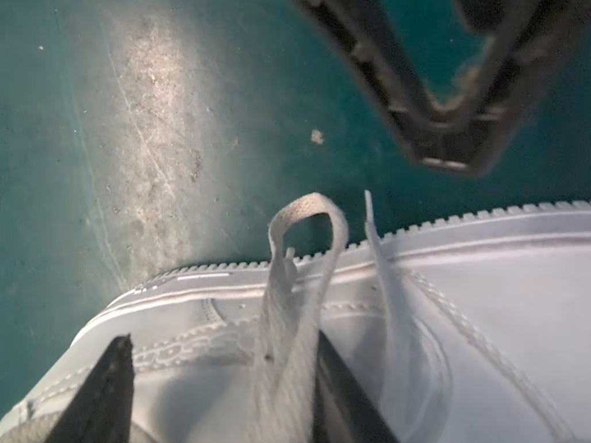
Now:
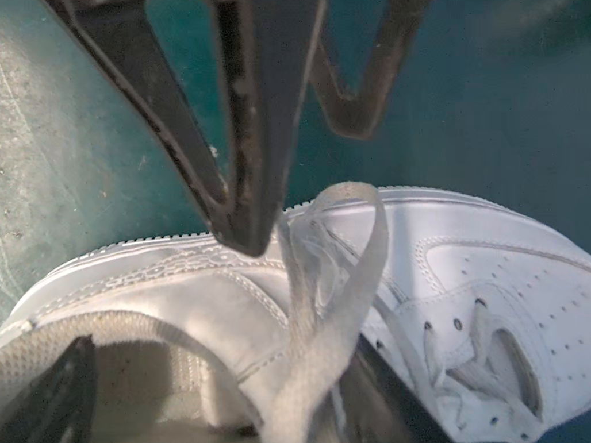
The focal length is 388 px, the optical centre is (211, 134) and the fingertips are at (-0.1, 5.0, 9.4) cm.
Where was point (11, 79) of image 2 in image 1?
[115, 57]
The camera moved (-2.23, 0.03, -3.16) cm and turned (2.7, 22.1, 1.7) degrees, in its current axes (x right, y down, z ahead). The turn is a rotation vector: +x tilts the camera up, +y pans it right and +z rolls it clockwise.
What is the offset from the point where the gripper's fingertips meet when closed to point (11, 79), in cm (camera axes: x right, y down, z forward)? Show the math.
Match in image 1: (115, 57)
Lens distortion: small
With the camera's turn undone = (115, 57) rotated by (-2.7, -22.1, -1.7) degrees = (-72, 69)
Shift in x = -72 - 11 = -83 px
Pixels from centre = -72 - 211 = -283 px
Depth = (focal length * move right - pixels from centre * move ahead) / shift = (388 * (-2.23) - (-283) * (-3.16)) / (-83) = (-865.24 - 894.28) / (-83) = -1759.52 / (-83) = 21.2 cm
Right of the camera ~ -10.9 cm
Down from the camera ~ -2.8 cm
From the fingertips = (right, down, depth) - fingertips = (-10.9, -2.8, 21.2) - (-0.1, 5.0, 9.4) = (-10.8, -7.8, 11.8) cm
Is that point where the fingertips would close? no
